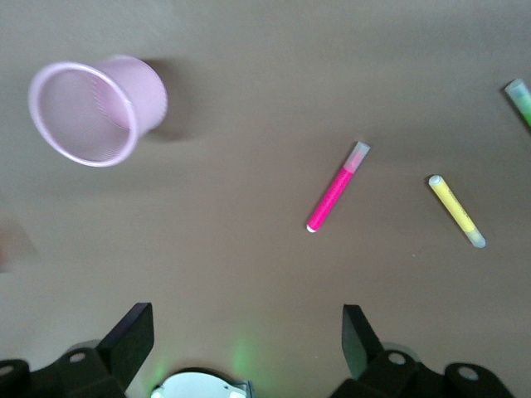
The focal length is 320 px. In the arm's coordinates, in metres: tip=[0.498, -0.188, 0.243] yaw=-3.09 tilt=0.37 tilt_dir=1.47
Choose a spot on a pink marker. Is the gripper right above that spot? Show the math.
Pink marker: at (336, 187)
Spot straight below the gripper: (270, 161)
Error right in the picture ≈ 0.080 m
Error up in the picture ≈ -0.032 m
Picture right, in the arm's axes = (cos(yaw), sin(yaw)) = (cos(-3.09), sin(-3.09)) = (-0.999, -0.052)
Picture up, in the arm's axes = (-sin(yaw), cos(yaw)) = (0.052, -0.999)
Move = error right × picture right + error up × picture up = 0.080 × (-0.999, -0.052) + (-0.032) × (0.052, -0.999) = (-0.082, 0.028) m
Goal = tip + move = (0.498, -0.188) + (-0.082, 0.028) = (0.416, -0.160) m
Distance to move = √((-0.082)² + 0.028²) = 0.087 m
Lined up (within 0.02 m)? 0.087 ≥ 0.02, so no
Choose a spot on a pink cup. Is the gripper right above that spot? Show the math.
Pink cup: at (92, 112)
Spot straight below the gripper: (270, 161)
Error right in the picture ≈ -0.192 m
Error up in the picture ≈ 0.067 m
Picture right, in the arm's axes = (cos(yaw), sin(yaw)) = (cos(-3.09), sin(-3.09)) = (-0.999, -0.052)
Picture up, in the arm's axes = (-sin(yaw), cos(yaw)) = (0.052, -0.999)
Move = error right × picture right + error up × picture up = -0.192 × (-0.999, -0.052) + 0.067 × (0.052, -0.999) = (0.195, -0.057) m
Goal = tip + move = (0.498, -0.188) + (0.195, -0.057) = (0.693, -0.245) m
Distance to move = √(0.195² + (-0.057)²) = 0.203 m
Lined up (within 0.02 m)? 0.203 ≥ 0.02, so no
